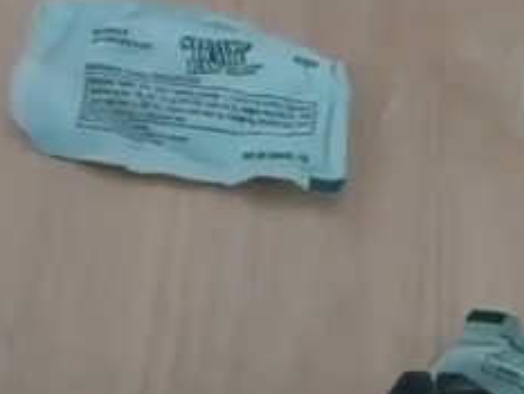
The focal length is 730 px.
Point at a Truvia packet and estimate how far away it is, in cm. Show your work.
Position in the image: (158, 91)
Edge pixels: (18, 65), (347, 120)
Span in the image = √((347 − 18)² + (120 − 65)²) = 334 px
True span ≈ 5.9 cm
Distance from the camera = focal length × true span / span in the image = 730 × 5.9 / 334 = 12.9 cm
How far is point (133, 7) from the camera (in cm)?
13.3
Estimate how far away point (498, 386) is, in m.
0.116
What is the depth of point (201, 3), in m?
0.144
